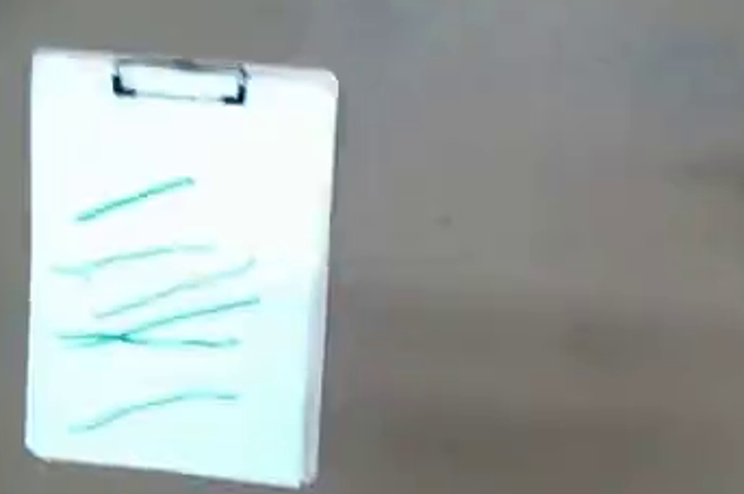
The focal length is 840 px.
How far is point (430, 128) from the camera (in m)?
0.599
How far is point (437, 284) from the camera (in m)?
0.617
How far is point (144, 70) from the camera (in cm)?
59.6
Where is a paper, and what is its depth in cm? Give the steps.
Location: (178, 211)
Endpoints: (163, 468), (184, 101)
Size in pixels = √((184 - 163)² + (468 - 101)²) = 368 px
Real size ≈ 27.9 cm
Distance from the camera = focal length × real size / size in pixels = 840 × 27.9 / 368 = 63.7 cm
